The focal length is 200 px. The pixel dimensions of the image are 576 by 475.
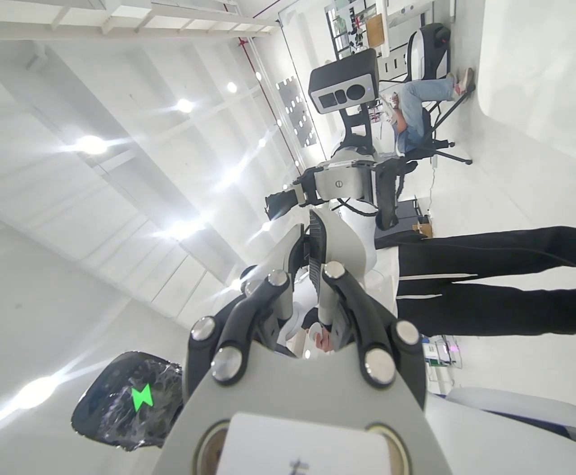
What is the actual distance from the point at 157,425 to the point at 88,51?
4.797 m

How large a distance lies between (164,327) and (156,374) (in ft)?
12.901

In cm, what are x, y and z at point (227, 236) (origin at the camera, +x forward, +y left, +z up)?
(430.2, 166.4, -30.4)

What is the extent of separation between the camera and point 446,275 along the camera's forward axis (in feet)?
2.130

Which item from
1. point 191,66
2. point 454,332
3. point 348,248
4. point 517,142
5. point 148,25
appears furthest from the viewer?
point 191,66

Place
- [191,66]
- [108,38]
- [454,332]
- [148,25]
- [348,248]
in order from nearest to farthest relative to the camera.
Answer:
[348,248], [454,332], [108,38], [148,25], [191,66]

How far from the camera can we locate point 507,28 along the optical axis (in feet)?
0.917

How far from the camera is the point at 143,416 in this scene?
1.368ft

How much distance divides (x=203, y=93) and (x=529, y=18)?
5334mm

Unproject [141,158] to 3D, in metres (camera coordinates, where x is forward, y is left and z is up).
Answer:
(3.306, 2.703, 1.051)

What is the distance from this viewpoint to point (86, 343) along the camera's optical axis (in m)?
2.673

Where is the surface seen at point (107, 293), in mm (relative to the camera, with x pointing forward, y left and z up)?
(2929, 2891, -1041)

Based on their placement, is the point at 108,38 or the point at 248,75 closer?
the point at 108,38

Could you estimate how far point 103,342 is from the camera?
2.820 m

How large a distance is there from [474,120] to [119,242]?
4.734 metres

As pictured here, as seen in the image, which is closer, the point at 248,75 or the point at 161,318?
the point at 161,318

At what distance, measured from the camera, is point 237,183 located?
4.691 metres

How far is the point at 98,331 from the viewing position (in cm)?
279.4

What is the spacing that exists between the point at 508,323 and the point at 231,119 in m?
5.515

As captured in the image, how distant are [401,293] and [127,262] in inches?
156.98

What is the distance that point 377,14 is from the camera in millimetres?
2141

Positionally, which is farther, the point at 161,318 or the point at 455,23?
the point at 161,318

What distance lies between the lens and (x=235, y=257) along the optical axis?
14.790 feet
